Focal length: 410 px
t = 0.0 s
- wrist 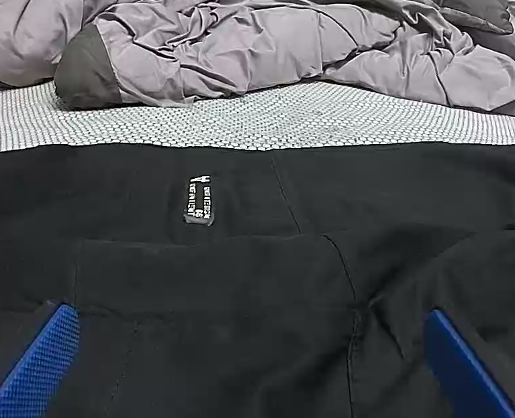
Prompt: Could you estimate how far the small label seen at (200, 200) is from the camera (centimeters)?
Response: 37.6

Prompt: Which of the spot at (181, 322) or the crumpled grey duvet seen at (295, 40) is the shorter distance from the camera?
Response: spot at (181, 322)

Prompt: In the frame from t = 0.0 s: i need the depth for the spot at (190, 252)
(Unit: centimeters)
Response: 30.4

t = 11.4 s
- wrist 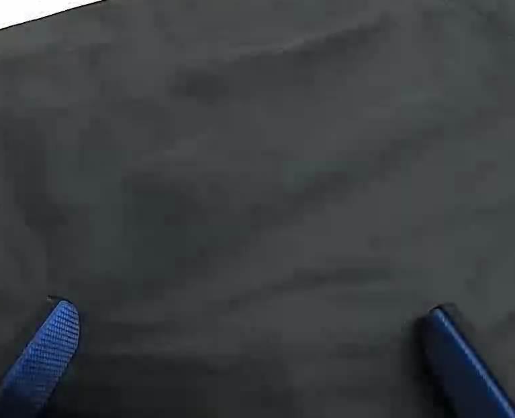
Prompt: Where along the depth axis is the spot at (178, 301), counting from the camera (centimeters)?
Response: 11.8

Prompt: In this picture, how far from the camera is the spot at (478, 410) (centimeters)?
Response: 7.8

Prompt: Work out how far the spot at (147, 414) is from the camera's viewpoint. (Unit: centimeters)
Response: 10.0

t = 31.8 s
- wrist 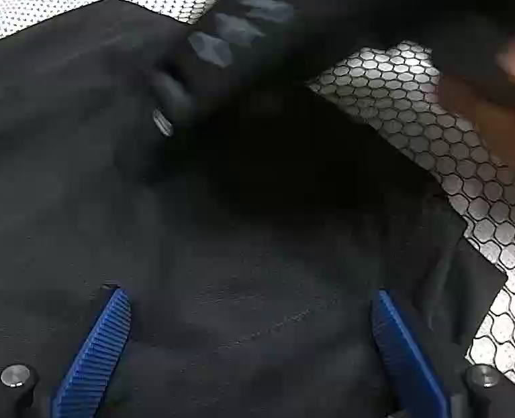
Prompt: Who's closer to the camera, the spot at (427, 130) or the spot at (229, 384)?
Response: spot at (229, 384)

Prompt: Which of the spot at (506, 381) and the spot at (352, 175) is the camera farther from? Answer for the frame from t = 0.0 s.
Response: spot at (352, 175)

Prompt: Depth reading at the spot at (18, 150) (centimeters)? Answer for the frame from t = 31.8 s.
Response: 18.0

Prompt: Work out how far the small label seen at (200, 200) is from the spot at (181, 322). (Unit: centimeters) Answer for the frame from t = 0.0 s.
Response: 15.0

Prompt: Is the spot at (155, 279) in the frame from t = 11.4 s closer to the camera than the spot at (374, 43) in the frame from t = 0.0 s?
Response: yes

